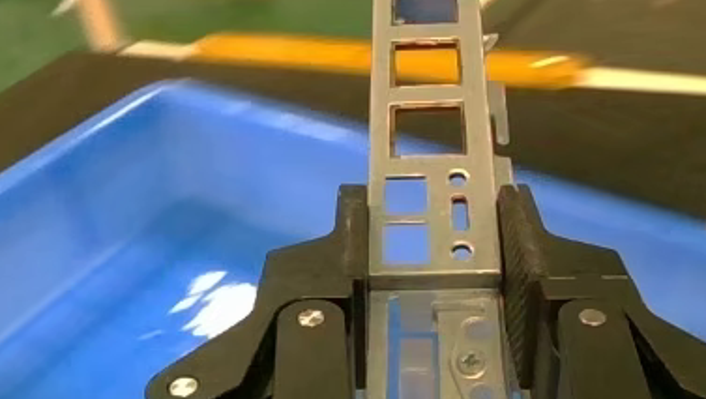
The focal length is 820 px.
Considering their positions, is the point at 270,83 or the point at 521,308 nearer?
the point at 521,308

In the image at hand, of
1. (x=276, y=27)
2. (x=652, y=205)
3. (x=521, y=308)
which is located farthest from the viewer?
(x=276, y=27)

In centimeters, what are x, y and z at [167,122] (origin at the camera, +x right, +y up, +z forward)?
(-10.2, 4.3, 45.9)

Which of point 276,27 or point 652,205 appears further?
point 276,27

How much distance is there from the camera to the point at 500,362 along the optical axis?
145 millimetres

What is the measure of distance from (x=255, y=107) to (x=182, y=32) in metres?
2.887

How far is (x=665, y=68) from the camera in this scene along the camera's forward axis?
1.083 m

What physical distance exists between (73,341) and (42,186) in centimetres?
7.7

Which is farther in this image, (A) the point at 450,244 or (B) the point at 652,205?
(B) the point at 652,205

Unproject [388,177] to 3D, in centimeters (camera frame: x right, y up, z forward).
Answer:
(0.8, 0.5, 17.3)

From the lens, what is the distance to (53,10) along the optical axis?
395.4 centimetres

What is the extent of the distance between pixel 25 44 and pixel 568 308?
3.913 m

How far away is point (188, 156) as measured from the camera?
0.470 m

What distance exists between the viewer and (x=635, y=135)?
530 millimetres

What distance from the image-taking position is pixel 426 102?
18.7cm

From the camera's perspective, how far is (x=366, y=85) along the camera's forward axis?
664 millimetres

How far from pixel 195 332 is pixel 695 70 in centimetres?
89.3

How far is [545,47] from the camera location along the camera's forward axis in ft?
3.784

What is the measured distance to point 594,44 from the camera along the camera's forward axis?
116.3 cm

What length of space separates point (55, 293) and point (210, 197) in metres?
0.102

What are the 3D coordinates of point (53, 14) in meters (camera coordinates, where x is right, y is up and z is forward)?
(-1.406, 0.872, 3.902)

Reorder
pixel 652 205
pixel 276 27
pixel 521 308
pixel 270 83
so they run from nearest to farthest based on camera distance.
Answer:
pixel 521 308 → pixel 652 205 → pixel 270 83 → pixel 276 27

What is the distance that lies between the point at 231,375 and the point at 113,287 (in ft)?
1.091
